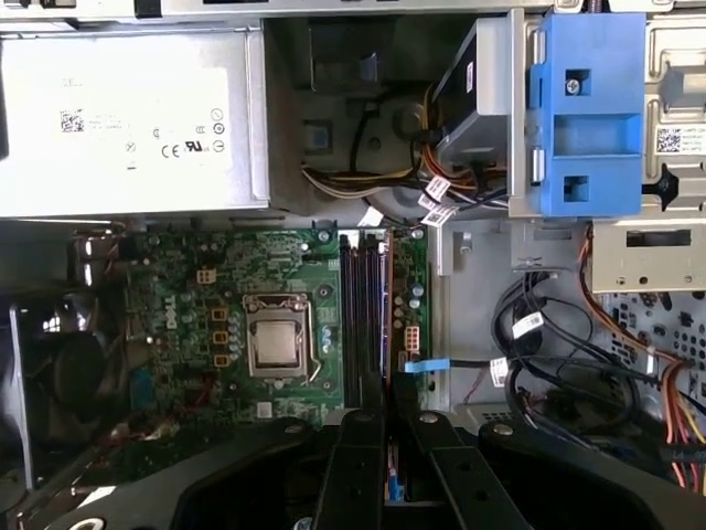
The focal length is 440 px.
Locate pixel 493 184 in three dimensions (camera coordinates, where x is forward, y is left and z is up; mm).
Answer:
(329, -106, 64)

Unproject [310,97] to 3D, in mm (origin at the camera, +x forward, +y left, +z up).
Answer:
(338, 34, 134)

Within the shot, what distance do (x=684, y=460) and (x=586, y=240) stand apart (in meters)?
0.140

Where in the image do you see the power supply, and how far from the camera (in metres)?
(122, 123), 0.191 metres

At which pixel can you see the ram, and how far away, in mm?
[386, 332], 327 mm

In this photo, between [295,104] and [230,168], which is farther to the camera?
[295,104]

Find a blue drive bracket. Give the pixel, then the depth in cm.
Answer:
(585,110), 17.9 cm

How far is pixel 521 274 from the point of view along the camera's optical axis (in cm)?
35.8

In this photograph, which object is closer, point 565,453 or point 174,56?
point 565,453

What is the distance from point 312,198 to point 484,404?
22.1 cm

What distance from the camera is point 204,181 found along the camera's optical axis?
0.193 metres

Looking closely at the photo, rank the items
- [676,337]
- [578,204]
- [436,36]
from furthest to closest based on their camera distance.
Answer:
[676,337] > [436,36] > [578,204]

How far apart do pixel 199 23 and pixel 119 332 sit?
0.202 m

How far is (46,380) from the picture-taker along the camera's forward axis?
8.72 inches

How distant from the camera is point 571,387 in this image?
0.331 m

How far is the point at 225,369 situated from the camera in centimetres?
34.8

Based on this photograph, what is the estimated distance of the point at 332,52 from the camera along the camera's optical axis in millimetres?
190

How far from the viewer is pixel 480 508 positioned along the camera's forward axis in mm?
76

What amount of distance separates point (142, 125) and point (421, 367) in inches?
9.55

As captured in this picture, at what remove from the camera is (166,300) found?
344 millimetres

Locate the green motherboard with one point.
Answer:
(200,332)
